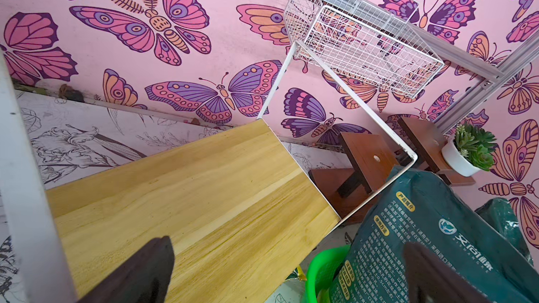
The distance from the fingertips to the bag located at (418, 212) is 264 millimeters.
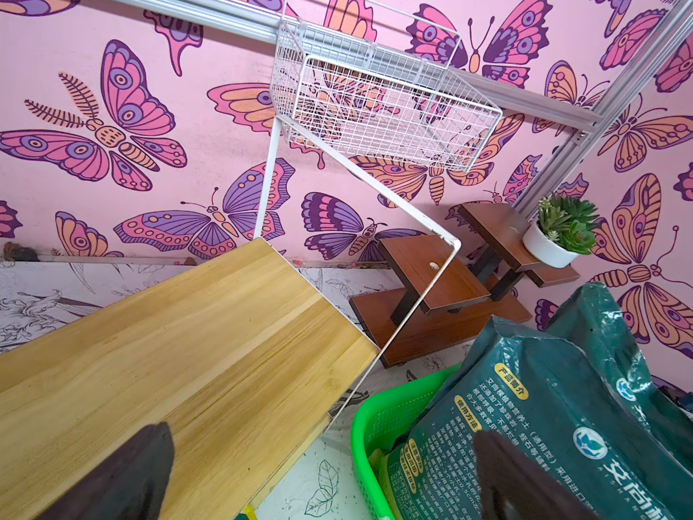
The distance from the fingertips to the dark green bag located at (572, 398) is 231 millimeters.
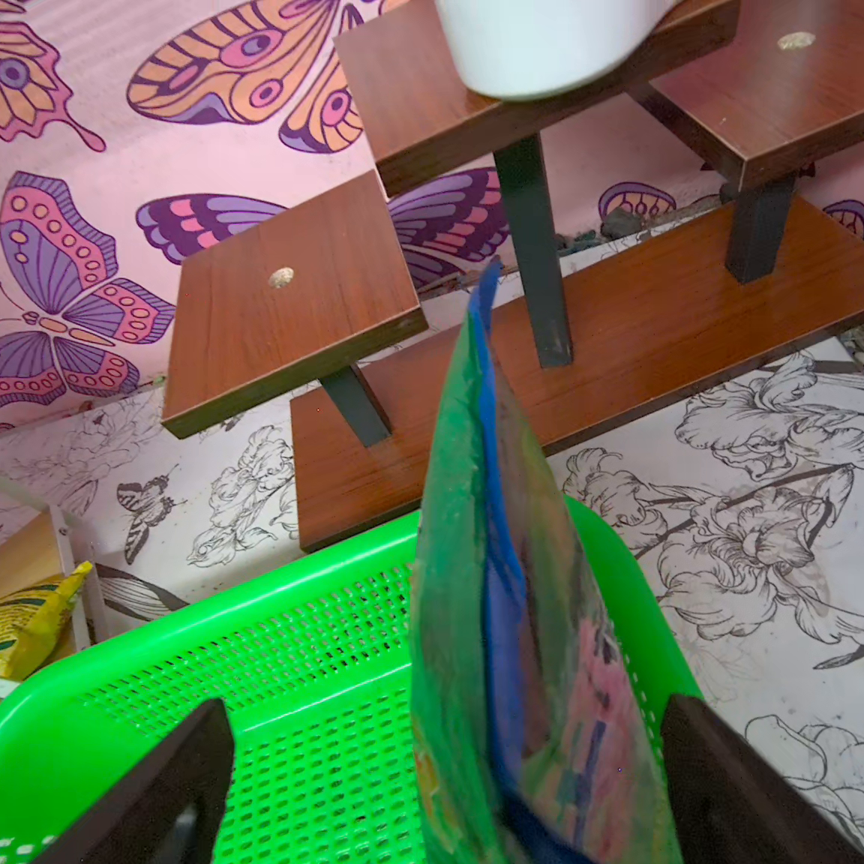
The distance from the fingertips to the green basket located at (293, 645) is 232 millimeters.
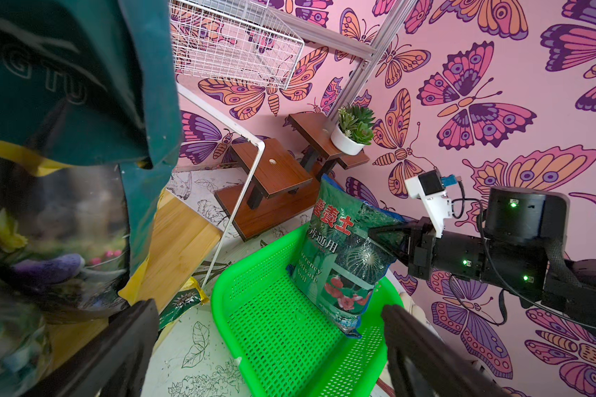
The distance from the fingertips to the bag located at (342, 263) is 387 millimeters.
